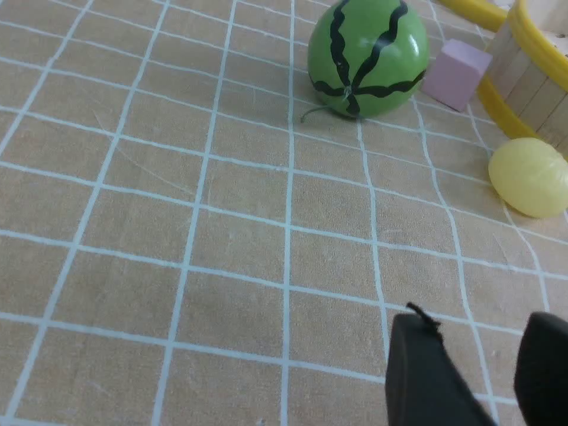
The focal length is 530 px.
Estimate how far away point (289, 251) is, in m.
0.264
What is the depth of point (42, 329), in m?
0.204
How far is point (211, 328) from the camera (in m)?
0.223
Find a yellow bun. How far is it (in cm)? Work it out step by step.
Location: (532, 178)
Opposite edges: (499, 147), (565, 208)
Size in pixels = √((565 − 499)² + (208 − 147)²) = 90 px
True size ≈ 5.5 cm
Depth = focal length × true size ÷ size in pixels = 530 × 5.5 ÷ 90 = 32.4 cm
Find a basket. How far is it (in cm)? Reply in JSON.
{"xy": [567, 77], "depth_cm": 36.0}
